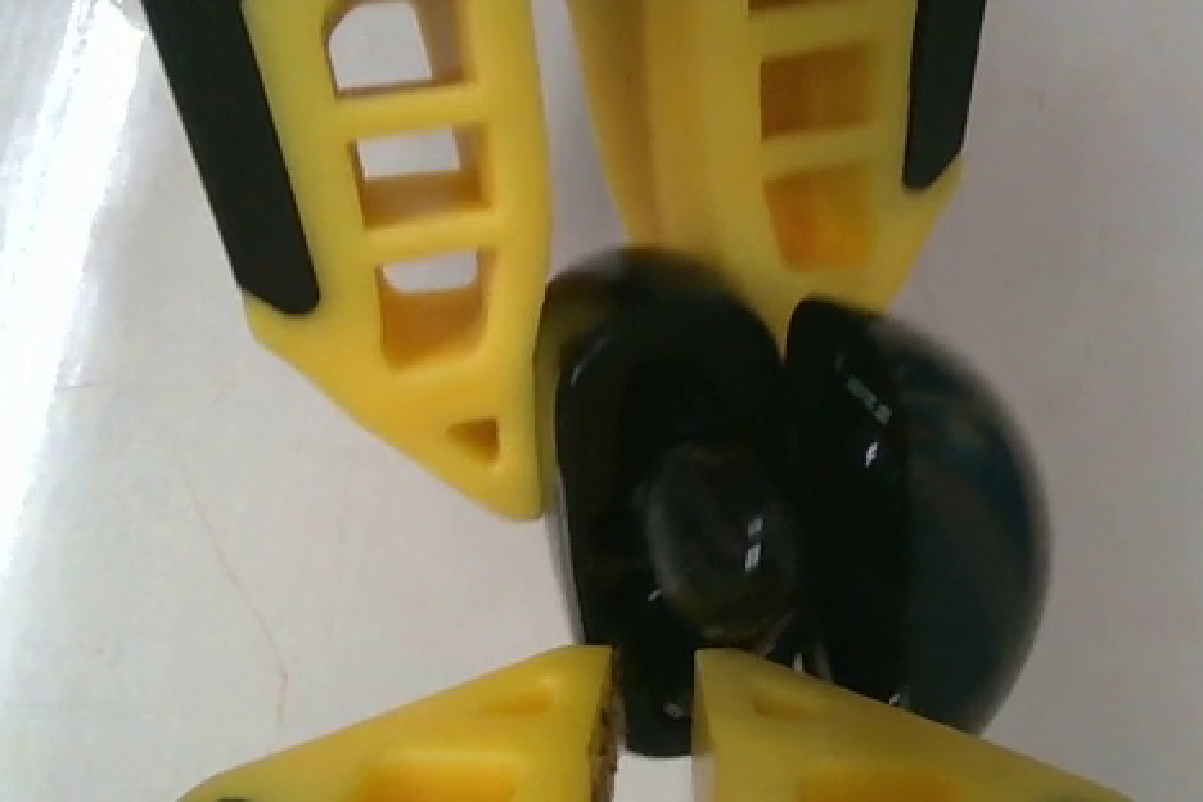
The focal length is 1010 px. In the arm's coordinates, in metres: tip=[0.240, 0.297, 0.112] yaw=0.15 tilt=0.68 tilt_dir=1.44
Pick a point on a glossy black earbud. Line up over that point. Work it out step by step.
Glossy black earbud: pixel (705, 535)
Spot straight below the gripper: (652, 696)
Offset right in the picture ≈ -0.001 m
Offset up in the picture ≈ 0.015 m
Picture right, in the arm's axes = (cos(yaw), sin(yaw)) = (cos(0.15), sin(0.15)) = (0.989, 0.149)
Picture up, in the arm's axes = (-sin(yaw), cos(yaw)) = (-0.149, 0.989)
Move = offset right × picture right + offset up × picture up = -0.001 × (0.989, 0.149) + 0.015 × (-0.149, 0.989) = (-0.003, 0.015) m
Goal = tip + move = (0.240, 0.297) + (-0.003, 0.015) = (0.237, 0.312) m
Length of the move = √((-0.003)² + 0.015²) = 0.015 m
Lined up already (within 0.02 m)? 0.015 < 0.02, so yes
